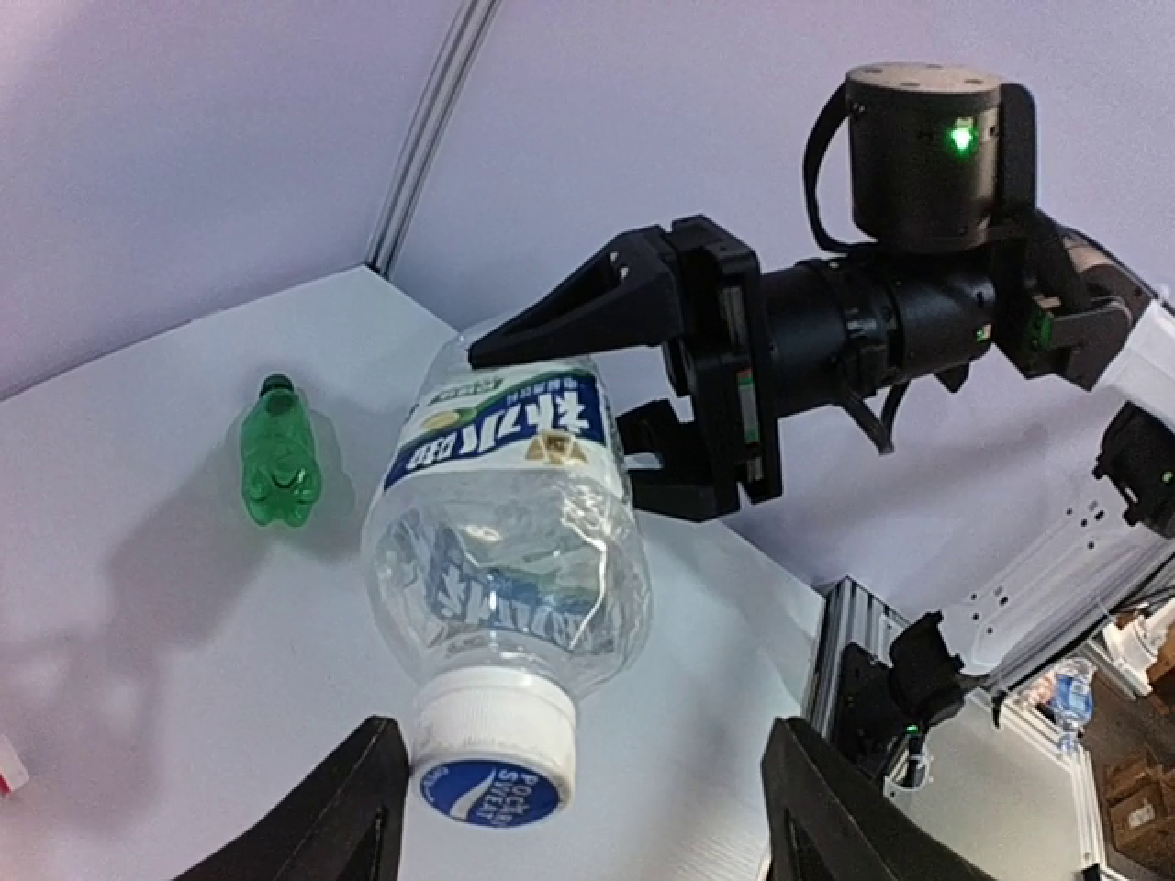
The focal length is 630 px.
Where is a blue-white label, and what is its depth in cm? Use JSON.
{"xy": [474, 790], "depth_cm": 9.1}
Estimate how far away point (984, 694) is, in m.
0.67
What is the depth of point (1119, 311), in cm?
18.5
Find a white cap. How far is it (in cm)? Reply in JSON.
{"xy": [496, 729], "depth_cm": 9.3}
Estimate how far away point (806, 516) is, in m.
0.70
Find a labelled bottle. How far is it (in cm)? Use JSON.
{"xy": [503, 551], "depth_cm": 13.1}
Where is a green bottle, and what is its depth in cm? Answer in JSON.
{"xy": [279, 468], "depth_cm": 39.9}
